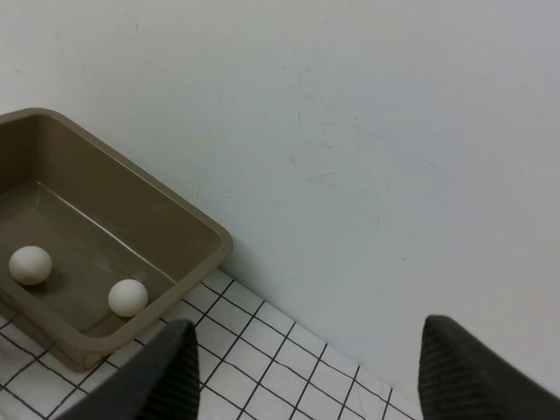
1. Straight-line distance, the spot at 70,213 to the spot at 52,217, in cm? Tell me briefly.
The spot at 70,213 and the spot at 52,217 sit about 2.4 centimeters from each other.
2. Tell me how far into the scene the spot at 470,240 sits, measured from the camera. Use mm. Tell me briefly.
The estimated depth of the spot at 470,240 from the camera is 533 millimeters.
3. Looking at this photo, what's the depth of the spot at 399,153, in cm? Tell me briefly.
The spot at 399,153 appears at a camera distance of 52.5 centimeters.
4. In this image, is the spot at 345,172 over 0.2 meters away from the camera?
yes
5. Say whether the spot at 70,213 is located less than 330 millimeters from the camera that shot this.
no
